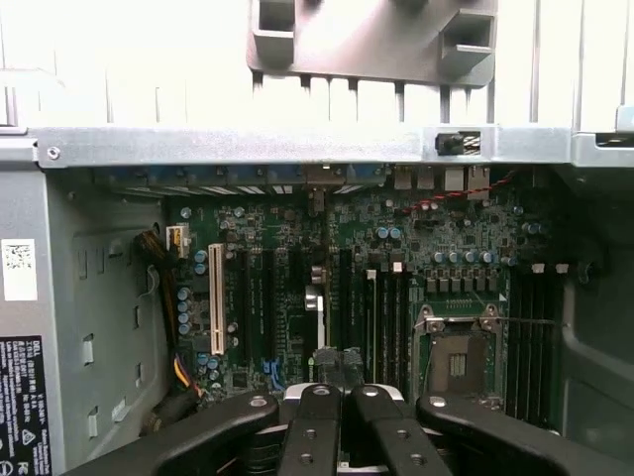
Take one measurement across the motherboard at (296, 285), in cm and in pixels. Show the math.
Physical size ≈ 27.4 cm
Edges: (177, 283), (510, 289)
Size in the image = √((510 − 177)² + (289 − 283)²) = 333 px
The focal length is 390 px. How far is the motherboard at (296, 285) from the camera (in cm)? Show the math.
Depth = focal length × physical size ÷ size in the image = 390 × 27.4 ÷ 333 = 32.1 cm
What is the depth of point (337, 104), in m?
0.33
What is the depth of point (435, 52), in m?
0.33
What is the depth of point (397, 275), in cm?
31.0
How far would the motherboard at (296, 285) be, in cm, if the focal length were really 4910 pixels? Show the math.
Depth = focal length × physical size ÷ size in the image = 4910 × 27.4 ÷ 333 = 404.0 cm
